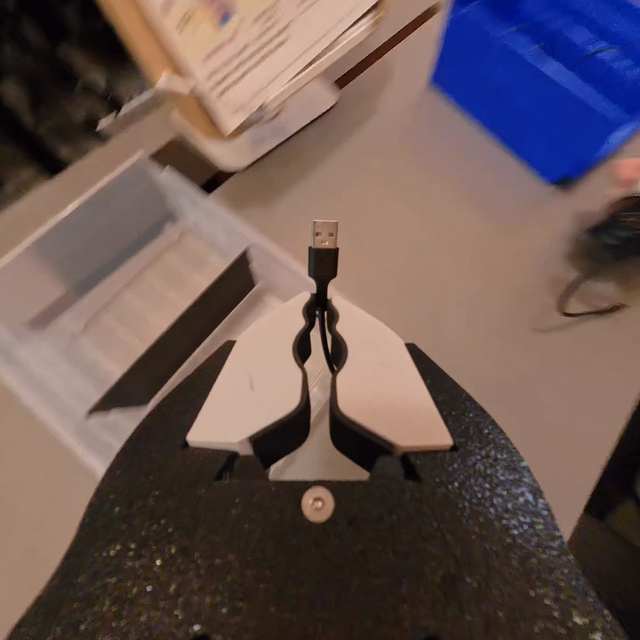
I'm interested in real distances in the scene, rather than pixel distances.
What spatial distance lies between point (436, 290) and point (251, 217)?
0.877 ft

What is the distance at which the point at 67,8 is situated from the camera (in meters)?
1.197

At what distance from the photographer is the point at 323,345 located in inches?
6.88

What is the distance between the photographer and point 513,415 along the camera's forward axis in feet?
1.003

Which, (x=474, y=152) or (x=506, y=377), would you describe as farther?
(x=474, y=152)

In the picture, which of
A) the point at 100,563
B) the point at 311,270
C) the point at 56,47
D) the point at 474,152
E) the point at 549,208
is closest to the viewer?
the point at 100,563

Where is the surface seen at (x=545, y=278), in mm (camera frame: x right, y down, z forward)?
(299, -55, 356)

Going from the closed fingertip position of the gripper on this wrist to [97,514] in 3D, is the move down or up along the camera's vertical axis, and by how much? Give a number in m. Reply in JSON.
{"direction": "down", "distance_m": 0.047}

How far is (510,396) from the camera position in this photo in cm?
31.2

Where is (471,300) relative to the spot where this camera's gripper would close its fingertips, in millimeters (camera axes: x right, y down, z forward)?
(195, -15, 202)

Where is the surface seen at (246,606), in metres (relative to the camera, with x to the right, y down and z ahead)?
(-0.011, 0.041, 0.038)

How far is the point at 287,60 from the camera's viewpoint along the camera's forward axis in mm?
285

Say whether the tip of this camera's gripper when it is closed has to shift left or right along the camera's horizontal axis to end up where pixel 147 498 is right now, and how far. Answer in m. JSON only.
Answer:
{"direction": "left", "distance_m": 0.034}

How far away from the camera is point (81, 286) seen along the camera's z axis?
0.328 meters

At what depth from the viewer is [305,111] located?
0.421 m

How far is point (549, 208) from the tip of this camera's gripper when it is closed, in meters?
0.439

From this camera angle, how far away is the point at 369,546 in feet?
0.144

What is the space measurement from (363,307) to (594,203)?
1.254 ft

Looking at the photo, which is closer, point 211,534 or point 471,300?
point 211,534

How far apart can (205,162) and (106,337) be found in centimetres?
27.6

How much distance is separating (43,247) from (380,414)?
0.347 m

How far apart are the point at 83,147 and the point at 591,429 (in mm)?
1839

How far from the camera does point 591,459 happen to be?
0.294 m

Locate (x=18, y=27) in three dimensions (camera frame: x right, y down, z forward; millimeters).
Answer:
(-1344, -1304, 1196)

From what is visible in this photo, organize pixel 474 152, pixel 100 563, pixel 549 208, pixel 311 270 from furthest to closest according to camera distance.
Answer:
pixel 474 152 → pixel 549 208 → pixel 311 270 → pixel 100 563

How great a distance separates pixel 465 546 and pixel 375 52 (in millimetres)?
664
